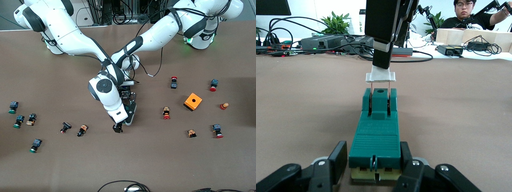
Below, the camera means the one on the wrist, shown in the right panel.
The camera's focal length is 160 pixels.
Operator: What depth would a depth sensor at the camera report for the point at [442, 56]? [inches]
Robot: I'd say 25.4 in.
Operator: I want the depth gap: how far behind the point at [419, 129] is the point at [295, 62]? [inches]
Robot: Estimated 12.3 in.
Operator: From where this photo was taken, how far away is the green load switch seen at [374, 134]? [inches]
Robot: Close to 5.8 in.
Operator: From where this photo was taken, how far away is the point at [453, 99]? [inches]
Robot: It's about 11.2 in away.
Operator: Does the point at [361, 54] appear deeper in the image than the point at [427, 181]? (Y/N)
Robot: Y
Operator: What's the distance to the point at [397, 157] from the camera position? [inches]
Robot: Roughly 4.9 in from the viewpoint.
